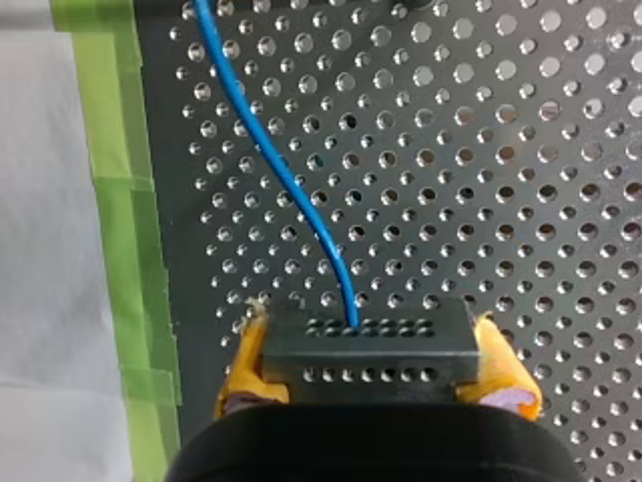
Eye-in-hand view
**Question:** Need to know the nearer one: the point at x=406, y=400 or the point at x=400, y=434.
**Answer:** The point at x=400, y=434 is closer to the camera.

**Question:** Need to know the nearer one: the point at x=526, y=414 or the point at x=566, y=400.
**Answer:** The point at x=526, y=414 is closer to the camera.

**Question:** Need to know the nearer one: the connector @ x=370, y=348 or the point at x=390, y=153.
**Answer:** The connector @ x=370, y=348 is closer to the camera.

**Question:** Depth estimate for the point at x=586, y=61, please.
**Answer:** Close to 27.6 cm.

